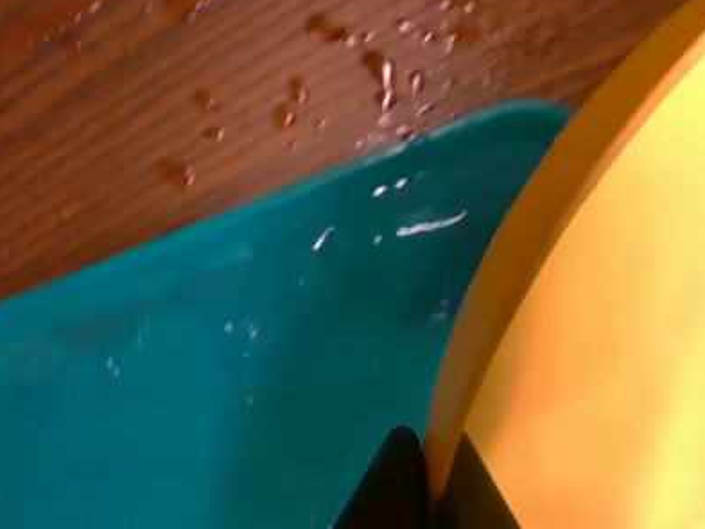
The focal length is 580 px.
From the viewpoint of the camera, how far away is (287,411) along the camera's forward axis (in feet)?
0.870

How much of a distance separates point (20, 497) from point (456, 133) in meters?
0.246

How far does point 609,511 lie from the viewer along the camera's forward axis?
0.375 feet

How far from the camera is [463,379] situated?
0.266ft

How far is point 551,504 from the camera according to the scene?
0.354ft

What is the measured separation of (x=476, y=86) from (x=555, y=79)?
36 millimetres

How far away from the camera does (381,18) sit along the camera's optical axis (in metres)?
0.252

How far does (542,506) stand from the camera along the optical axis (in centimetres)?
10.7

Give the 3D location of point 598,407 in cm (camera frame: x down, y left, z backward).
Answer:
(2.7, -4.6, -10.5)

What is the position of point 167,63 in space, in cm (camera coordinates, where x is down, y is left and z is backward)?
(-8.6, 7.8, -25.8)

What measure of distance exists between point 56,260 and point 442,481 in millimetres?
237

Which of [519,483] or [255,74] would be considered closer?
[519,483]

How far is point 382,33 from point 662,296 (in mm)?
191

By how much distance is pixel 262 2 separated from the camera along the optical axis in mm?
254

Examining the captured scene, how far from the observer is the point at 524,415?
0.100 metres

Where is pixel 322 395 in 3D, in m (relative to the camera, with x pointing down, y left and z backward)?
(0.058, 0.013, -0.264)

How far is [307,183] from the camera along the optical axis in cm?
25.5

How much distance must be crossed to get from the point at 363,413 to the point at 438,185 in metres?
0.107

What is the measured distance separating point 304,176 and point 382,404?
0.351 feet

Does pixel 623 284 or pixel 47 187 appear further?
pixel 47 187

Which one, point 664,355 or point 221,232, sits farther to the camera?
point 221,232
